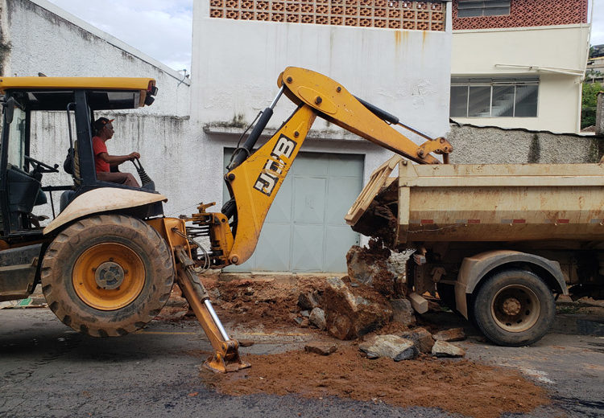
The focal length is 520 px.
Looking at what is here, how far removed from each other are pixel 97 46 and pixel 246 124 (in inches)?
190

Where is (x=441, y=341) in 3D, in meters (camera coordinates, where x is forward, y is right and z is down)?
(5.43, 1.46, 1.39)

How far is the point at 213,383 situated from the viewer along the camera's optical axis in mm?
4125

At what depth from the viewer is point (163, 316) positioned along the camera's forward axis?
272 inches

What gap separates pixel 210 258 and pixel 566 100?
15.6 metres

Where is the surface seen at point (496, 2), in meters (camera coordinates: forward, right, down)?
(17.12, 6.42, -6.82)

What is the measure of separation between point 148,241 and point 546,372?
3747mm

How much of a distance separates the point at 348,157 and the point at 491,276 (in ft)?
14.6

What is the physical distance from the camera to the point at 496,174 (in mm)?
5613

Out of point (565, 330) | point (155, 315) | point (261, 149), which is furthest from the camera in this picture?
point (565, 330)

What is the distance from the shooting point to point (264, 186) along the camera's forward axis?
545 cm

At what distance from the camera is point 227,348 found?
437cm

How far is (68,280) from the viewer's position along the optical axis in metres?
4.49

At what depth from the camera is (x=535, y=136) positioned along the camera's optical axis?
9.45 m

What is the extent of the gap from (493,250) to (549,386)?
1983 millimetres

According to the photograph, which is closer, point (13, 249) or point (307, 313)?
point (13, 249)

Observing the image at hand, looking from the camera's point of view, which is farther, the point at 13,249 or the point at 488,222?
the point at 488,222

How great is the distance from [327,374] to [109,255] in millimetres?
2199

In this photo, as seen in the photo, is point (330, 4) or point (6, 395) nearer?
point (6, 395)

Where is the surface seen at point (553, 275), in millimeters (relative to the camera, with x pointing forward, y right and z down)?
(5668, 2748, 726)

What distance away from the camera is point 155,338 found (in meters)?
5.73

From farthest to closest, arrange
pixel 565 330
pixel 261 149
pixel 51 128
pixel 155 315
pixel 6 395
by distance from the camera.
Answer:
pixel 51 128
pixel 565 330
pixel 261 149
pixel 155 315
pixel 6 395

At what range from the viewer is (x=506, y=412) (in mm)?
3662
